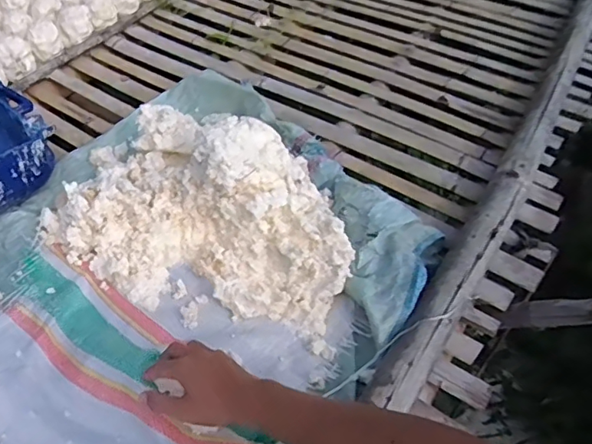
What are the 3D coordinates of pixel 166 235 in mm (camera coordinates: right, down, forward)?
(-205, 22, 797)

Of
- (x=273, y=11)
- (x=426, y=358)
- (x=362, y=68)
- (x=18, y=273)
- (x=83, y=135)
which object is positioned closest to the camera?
(x=426, y=358)

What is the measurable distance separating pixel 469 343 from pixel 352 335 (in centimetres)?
15.9

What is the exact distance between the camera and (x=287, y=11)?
1.33m

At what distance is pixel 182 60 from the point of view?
1.16 meters

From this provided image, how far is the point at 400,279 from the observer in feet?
2.50

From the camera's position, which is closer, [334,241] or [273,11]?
[334,241]

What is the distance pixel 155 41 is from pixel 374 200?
0.72 metres

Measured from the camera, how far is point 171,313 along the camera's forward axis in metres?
0.75

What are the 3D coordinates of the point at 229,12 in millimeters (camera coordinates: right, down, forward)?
(-170, -524, 1296)

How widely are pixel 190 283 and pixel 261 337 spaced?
0.459ft

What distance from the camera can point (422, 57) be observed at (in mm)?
1211

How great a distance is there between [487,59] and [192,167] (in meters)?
0.75

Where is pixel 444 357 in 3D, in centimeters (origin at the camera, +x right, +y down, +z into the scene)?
(19.7, 18.7, 76.1)

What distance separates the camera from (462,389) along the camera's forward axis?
72.0cm

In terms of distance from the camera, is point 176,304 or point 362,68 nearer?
point 176,304

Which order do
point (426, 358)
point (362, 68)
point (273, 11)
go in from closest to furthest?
1. point (426, 358)
2. point (362, 68)
3. point (273, 11)

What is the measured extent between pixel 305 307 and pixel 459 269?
214mm

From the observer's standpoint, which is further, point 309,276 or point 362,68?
point 362,68

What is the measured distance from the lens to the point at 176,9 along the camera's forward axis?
131.1cm

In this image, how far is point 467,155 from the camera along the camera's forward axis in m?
1.01

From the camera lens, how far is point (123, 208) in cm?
78.1

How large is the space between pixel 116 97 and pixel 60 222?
1.256 ft
